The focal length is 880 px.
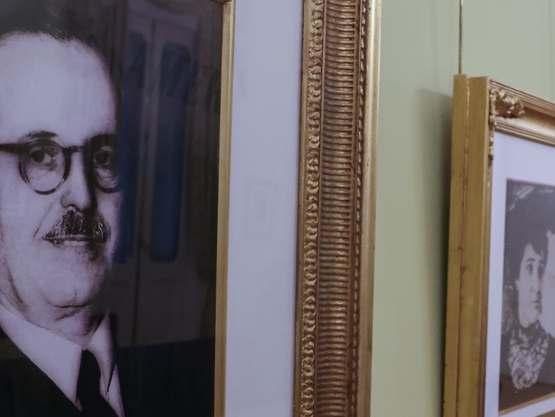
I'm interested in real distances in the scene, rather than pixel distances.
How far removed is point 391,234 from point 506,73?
423 mm

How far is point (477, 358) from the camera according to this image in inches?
46.7

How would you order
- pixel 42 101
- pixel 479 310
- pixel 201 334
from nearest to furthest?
1. pixel 42 101
2. pixel 201 334
3. pixel 479 310

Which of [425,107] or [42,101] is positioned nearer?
[42,101]

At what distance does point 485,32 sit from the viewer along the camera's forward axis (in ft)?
4.38

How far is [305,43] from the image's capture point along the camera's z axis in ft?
3.04

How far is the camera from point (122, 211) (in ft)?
2.44

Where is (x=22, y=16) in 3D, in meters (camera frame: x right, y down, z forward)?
(-0.18, -0.13, 0.69)

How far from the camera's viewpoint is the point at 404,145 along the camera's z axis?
1.16 m

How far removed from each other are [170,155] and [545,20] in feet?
3.15

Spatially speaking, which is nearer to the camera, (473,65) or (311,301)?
(311,301)

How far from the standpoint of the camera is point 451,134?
1.23 m

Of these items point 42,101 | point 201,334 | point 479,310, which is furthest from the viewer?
point 479,310

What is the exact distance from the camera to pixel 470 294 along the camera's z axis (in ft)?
3.88

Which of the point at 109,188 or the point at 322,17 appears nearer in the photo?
the point at 109,188

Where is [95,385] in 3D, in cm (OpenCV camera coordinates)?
(-14, 14, 72)

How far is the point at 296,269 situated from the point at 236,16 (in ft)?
0.83

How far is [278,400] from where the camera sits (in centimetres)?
90

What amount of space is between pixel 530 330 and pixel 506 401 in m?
0.13

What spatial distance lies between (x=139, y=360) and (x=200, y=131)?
0.21 m

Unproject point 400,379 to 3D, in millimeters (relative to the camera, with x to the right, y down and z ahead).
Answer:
(161, 224, 1141)

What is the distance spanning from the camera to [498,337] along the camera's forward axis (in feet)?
4.11

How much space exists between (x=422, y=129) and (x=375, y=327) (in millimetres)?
286
